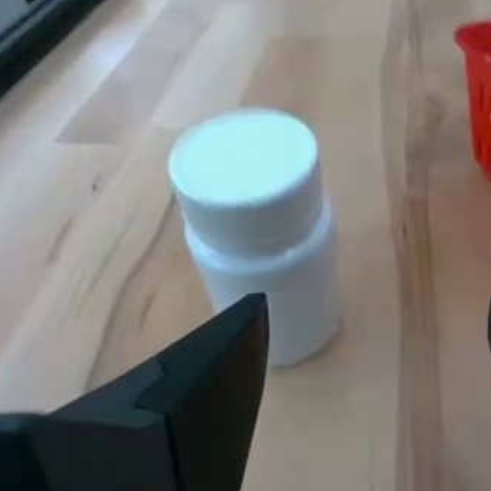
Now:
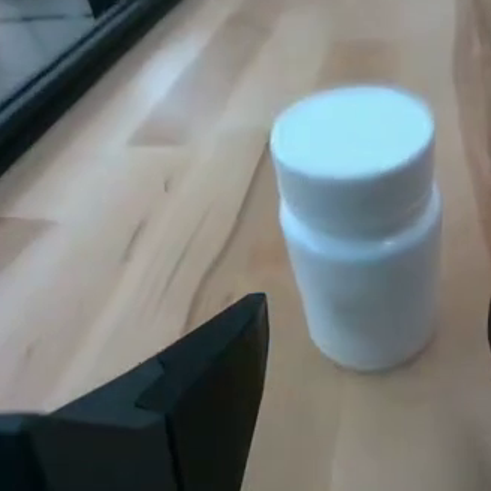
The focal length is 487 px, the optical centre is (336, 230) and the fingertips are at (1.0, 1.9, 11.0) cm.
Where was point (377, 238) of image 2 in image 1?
[273, 253]
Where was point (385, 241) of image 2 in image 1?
[280, 255]
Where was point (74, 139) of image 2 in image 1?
[0, 136]
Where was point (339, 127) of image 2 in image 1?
[233, 156]
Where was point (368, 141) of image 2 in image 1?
[258, 170]
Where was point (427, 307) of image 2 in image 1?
[328, 309]
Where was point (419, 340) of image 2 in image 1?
[322, 339]
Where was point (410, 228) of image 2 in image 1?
[302, 244]
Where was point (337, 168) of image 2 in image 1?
[226, 196]
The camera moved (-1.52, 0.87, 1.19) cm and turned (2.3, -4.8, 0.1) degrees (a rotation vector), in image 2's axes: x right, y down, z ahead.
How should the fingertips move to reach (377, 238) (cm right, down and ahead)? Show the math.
Same point in image 1: (273, 253)
Lens distortion: small
Corrected for the turn = (273, 253) rotated by (-2.3, 4.8, -0.1) degrees = (314, 272)
Disparity in x = 314 - 377 = -63 px
Pixels from centre = 314 - 336 = -22 px
Depth = (focal length * move right - pixels from centre * move ahead) / disparity = (487 * (-1.52) - (-22) * 1.19) / (-63) = (-740.24 - (-26.18)) / (-63) = -714.06 / (-63) = 11.3 cm
Right of the camera = (x - centre x) * depth / focal length = (377 - 336) * 11.3 / 487 = 1.0 cm
Down from the camera = (y - centre y) * depth / focal length = (238 - 230) * 11.3 / 487 = 0.2 cm
From the fingertips = (right, down, depth) - fingertips = (1.0, 0.2, 11.3) - (1.0, 1.9, 11.0) = (0.0, -1.7, 0.3) cm
Between the fingers? maybe
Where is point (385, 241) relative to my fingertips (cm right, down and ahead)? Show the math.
Same point in image 1: (280, 255)
Lens distortion: small
Corrected for the turn = (280, 255) rotated by (-2.3, 4.8, -0.1) degrees = (321, 275)
Disparity in x = 321 - 385 = -64 px
Pixels from centre = 321 - 336 = -15 px
Depth = (focal length * move right - pixels from centre * move ahead) / disparity = (487 * (-1.52) - (-15) * 1.19) / (-64) = (-740.24 - (-17.85)) / (-64) = -722.39 / (-64) = 11.3 cm
Right of the camera = (x - centre x) * depth / focal length = (385 - 336) * 11.3 / 487 = 1.1 cm
Down from the camera = (y - centre y) * depth / focal length = (241 - 230) * 11.3 / 487 = 0.3 cm
From the fingertips = (right, down, depth) - fingertips = (1.1, 0.3, 11.3) - (1.0, 1.9, 11.0) = (0.1, -1.6, 0.3) cm
Between the fingers? maybe
